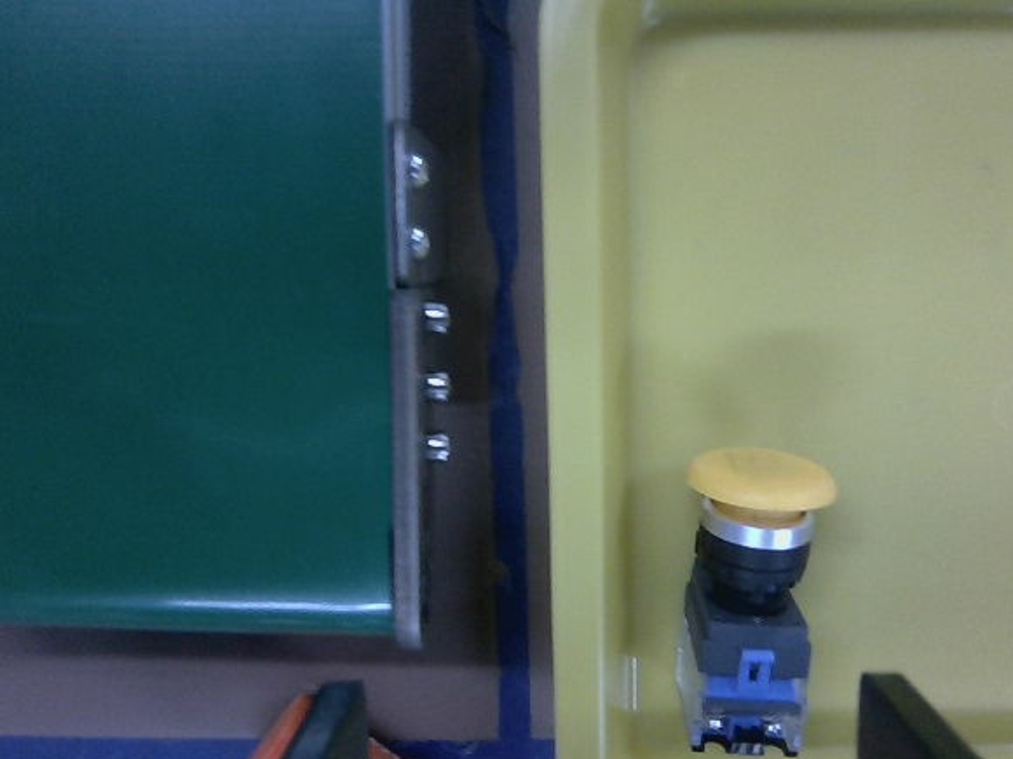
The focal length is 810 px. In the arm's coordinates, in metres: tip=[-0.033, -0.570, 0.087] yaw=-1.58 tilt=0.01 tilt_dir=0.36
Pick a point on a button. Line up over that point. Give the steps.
Button: at (748, 599)
Where the gripper would land: (592, 594)
Offset right in the image ≈ 0.041 m
Offset up in the image ≈ 0.000 m
Image right, in the arm's axes = (cos(yaw), sin(yaw)) = (cos(-1.58), sin(-1.58)) = (-0.009, -1.000)
Image up, in the arm's axes = (-sin(yaw), cos(yaw)) = (1.000, -0.009)
Move = offset right * image right + offset up * image up = 0.041 * (-0.009, -1.000) + 0.000 * (1.000, -0.009) = (0.000, -0.041) m
Target = tip + move = (-0.033, -0.570) + (0.000, -0.041) = (-0.033, -0.611) m
Length of the move = sqrt(0.000^2 + (-0.041)^2) = 0.041 m
Lined up already (within 0.02 m)? 0.041 >= 0.02, so no
